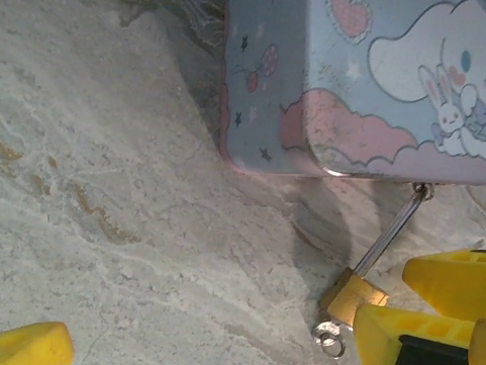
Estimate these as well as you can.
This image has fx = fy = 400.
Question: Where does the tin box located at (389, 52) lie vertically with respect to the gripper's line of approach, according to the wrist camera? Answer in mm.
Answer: 56 up

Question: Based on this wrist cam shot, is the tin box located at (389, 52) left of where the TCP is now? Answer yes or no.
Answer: No.

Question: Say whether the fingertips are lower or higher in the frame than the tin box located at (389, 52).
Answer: Lower.

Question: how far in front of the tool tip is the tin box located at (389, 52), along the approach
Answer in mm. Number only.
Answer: 71

